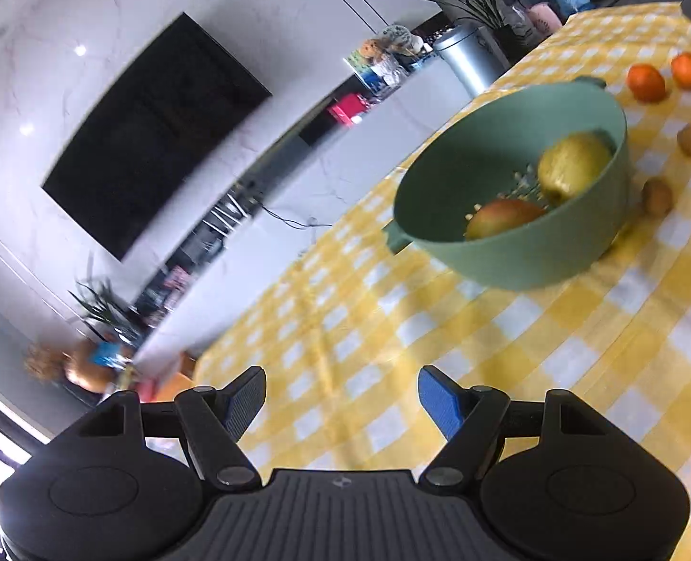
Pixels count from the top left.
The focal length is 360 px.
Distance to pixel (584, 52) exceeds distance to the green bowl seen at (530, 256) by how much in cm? About 21.0 centimetres further away.
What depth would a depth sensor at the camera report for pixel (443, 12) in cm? 167.6 centimetres.
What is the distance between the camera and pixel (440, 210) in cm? About 31.1 centimetres from the camera.
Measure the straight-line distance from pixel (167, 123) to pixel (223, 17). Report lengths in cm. It's about 66.3 centimetres.
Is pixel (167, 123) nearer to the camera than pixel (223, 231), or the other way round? I'd say pixel (167, 123).
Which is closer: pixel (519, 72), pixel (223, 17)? It looks like pixel (519, 72) is nearer.
